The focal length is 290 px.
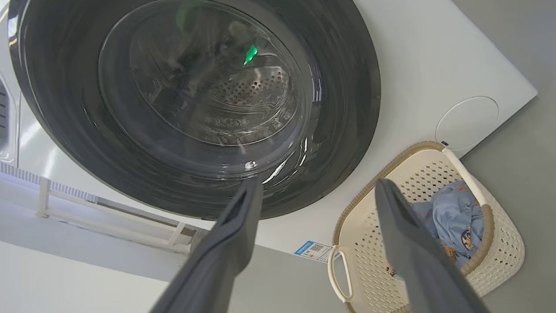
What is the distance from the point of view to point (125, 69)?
16.27 inches

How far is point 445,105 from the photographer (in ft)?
1.39

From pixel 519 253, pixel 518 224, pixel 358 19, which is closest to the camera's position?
pixel 358 19

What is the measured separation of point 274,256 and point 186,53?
2.774ft

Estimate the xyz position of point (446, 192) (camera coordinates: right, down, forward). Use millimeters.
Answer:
(275, 59, 441)

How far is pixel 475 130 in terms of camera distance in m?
0.46

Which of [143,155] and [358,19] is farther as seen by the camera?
[143,155]

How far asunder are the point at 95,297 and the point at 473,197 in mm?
2114

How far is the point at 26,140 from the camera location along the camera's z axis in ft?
1.54

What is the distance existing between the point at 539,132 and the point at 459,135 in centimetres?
12.0

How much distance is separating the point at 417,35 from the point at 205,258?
39.0cm

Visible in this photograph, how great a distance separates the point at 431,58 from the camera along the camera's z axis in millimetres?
373

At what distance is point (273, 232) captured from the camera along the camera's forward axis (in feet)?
2.08

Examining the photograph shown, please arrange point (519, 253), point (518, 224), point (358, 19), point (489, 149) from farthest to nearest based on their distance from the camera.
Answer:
point (489, 149), point (518, 224), point (519, 253), point (358, 19)

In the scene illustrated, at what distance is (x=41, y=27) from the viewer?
1.078 feet

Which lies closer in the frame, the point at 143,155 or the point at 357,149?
the point at 357,149

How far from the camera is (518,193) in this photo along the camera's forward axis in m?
0.41

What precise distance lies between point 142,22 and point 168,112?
0.16m

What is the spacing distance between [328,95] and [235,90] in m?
0.17

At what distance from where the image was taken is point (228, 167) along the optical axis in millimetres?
529

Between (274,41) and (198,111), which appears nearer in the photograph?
(274,41)

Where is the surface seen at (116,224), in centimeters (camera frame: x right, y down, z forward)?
(-103.7, 43.5, 196.1)

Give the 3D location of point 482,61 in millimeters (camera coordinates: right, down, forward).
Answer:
(298, -137, 375)
